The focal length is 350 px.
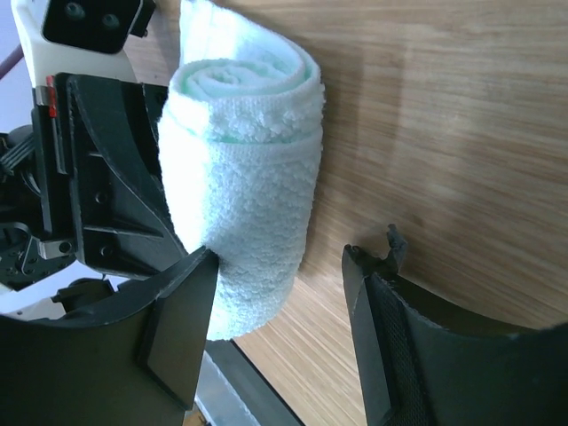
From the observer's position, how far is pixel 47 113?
176 millimetres

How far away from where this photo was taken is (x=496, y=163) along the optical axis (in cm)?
9.0

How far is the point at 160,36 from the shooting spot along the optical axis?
0.741 ft

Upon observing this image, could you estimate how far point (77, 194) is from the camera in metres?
0.175

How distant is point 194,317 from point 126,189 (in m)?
0.094

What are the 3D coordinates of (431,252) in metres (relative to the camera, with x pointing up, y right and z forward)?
(-0.014, 0.050, 0.118)

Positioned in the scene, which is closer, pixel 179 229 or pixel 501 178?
pixel 501 178

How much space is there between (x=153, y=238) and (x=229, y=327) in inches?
2.29

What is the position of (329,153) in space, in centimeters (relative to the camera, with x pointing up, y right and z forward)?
(2.4, 1.8, 14.0)

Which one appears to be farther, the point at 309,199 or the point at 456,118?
the point at 309,199

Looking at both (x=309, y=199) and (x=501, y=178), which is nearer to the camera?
(x=501, y=178)

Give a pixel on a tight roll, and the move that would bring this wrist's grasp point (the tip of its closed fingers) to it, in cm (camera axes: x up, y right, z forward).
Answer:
(244, 177), offset (3.0, -1.1, -3.3)

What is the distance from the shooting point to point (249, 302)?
0.156 m

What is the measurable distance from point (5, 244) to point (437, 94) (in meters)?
0.296

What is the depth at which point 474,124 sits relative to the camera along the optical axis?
9.1 centimetres

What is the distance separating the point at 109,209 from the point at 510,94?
0.183 m

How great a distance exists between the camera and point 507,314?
0.343 ft

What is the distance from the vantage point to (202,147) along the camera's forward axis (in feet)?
0.361
